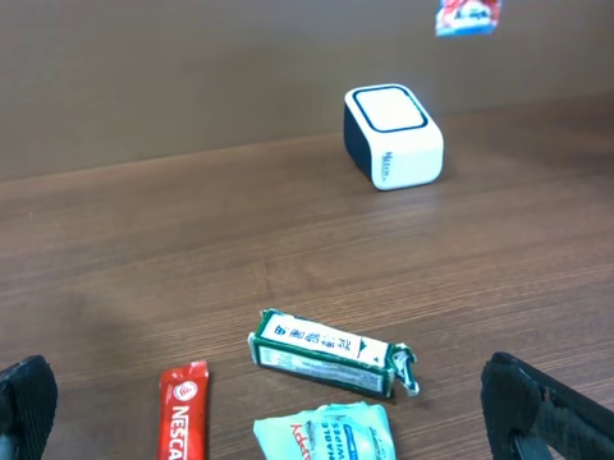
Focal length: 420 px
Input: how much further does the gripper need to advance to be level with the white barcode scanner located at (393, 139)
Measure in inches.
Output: ~15.2 inches
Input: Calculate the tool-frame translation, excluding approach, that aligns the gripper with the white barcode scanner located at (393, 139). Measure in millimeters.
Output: 134 millimeters to the right, 39 millimeters down
